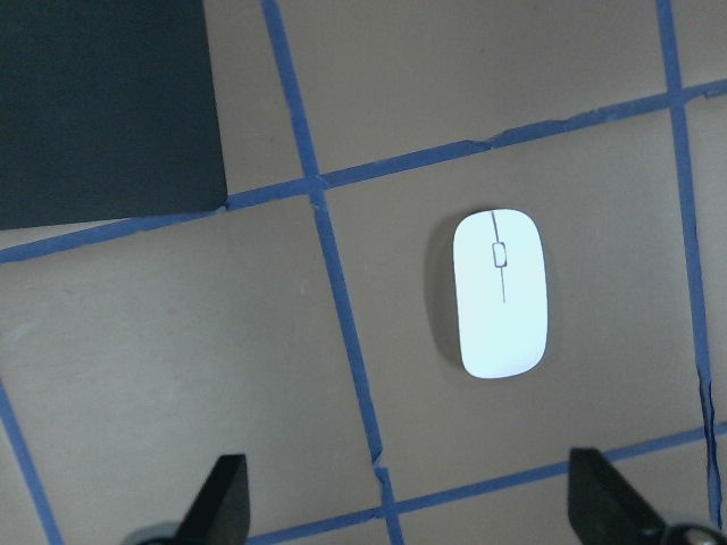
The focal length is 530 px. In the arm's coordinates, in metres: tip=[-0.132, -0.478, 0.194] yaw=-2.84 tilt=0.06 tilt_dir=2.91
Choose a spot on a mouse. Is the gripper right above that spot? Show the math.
Mouse: at (500, 292)
Going straight down, the gripper lands at: (370, 320)
Gap right in the picture: about 0.081 m
Gap up in the picture: about 0.021 m
Picture right, in the arm's axes = (cos(yaw), sin(yaw)) = (cos(-2.84), sin(-2.84)) = (-0.955, -0.297)
Picture up, in the arm's axes = (-sin(yaw), cos(yaw)) = (0.297, -0.955)
Move = gap right * picture right + gap up * picture up = 0.081 * (-0.955, -0.297) + 0.021 * (0.297, -0.955) = (-0.071, -0.044) m
Goal = tip + move = (-0.132, -0.478) + (-0.071, -0.044) = (-0.203, -0.522) m
Length of the move = sqrt((-0.071)^2 + (-0.044)^2) = 0.084 m
Lined up (within 0.02 m)? 0.084 >= 0.02, so no
